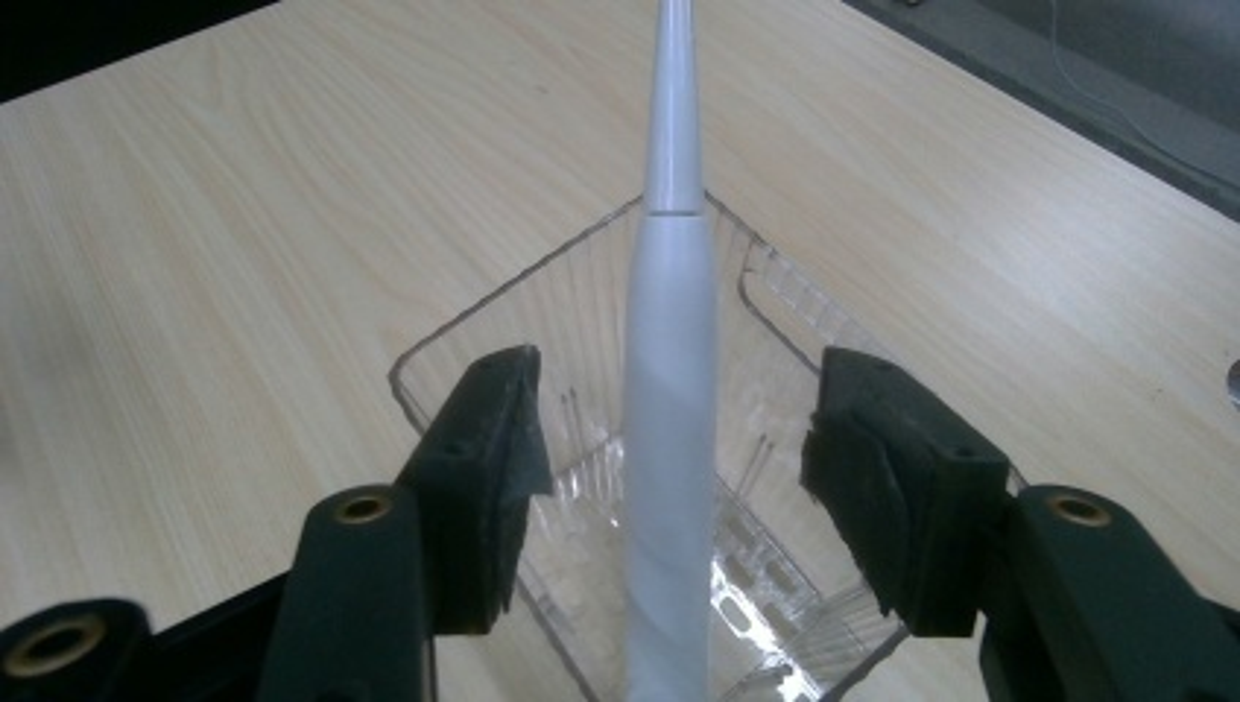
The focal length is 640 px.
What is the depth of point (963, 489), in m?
0.071
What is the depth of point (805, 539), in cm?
22.6
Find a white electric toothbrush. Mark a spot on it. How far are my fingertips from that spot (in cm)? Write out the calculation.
Where the fingertips would meet: at (669, 387), depth: about 11.2 cm
White electric toothbrush: at (668, 343), depth: about 14.9 cm
Forward = object depth - fingertip depth = 14.9 - 11.2 = 3.7 cm
Right of the fingertips: about 0.3 cm
Down from the fingertips: about -0.8 cm
Total distance = sqrt(forward^2 + right^2 + down^2) = sqrt(3.7^2 + 0.3^2 + (-0.8)^2) = 3.8 cm
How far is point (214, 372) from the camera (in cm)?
26.8
